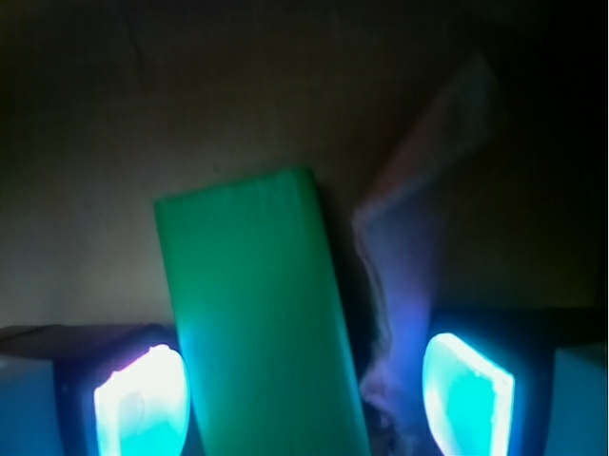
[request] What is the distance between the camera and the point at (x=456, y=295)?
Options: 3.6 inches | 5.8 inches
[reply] 3.6 inches
